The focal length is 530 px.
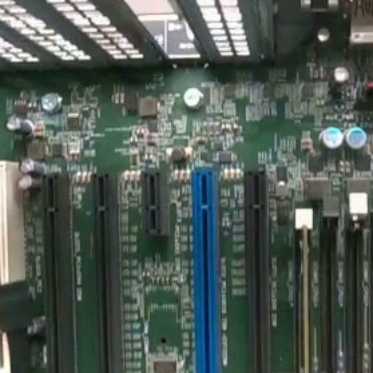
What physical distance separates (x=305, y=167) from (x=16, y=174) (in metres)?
0.12

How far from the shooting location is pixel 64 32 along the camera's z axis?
0.18 meters

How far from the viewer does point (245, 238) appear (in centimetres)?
21.3

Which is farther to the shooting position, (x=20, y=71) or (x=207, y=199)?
(x=20, y=71)

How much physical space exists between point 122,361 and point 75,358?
0.065 ft

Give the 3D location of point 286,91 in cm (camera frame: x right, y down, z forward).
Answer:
(4.1, -3.8, 21.3)

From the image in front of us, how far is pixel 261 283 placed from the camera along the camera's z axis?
0.683 feet

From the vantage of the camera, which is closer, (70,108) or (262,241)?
(262,241)

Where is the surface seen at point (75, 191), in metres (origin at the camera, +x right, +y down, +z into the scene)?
(-0.045, 0.003, 0.228)

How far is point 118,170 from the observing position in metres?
0.23

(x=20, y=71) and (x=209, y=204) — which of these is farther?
(x=20, y=71)

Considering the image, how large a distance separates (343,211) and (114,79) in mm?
108

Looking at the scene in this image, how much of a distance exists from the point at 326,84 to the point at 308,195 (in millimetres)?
46

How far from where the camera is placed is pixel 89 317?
0.23 m

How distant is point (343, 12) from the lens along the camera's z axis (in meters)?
0.20

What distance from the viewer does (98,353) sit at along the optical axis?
21.8cm

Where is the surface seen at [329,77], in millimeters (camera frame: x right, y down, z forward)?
(57, -43, 206)

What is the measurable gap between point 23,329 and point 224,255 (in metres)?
0.08

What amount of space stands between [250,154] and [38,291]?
106 millimetres

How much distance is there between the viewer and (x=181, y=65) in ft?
0.72

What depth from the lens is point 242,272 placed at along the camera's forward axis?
214 mm
